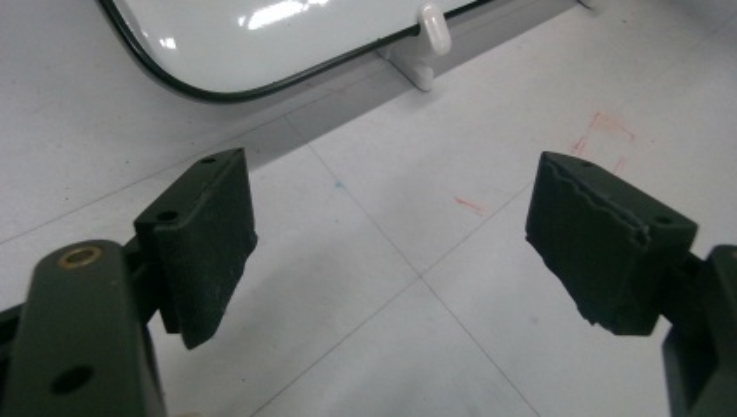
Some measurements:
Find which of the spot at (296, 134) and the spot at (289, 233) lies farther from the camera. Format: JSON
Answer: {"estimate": "spot at (296, 134)"}
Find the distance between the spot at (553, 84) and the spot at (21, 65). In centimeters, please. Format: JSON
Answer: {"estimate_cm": 26.1}
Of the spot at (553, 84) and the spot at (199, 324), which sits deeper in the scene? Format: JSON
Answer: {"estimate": "spot at (553, 84)"}
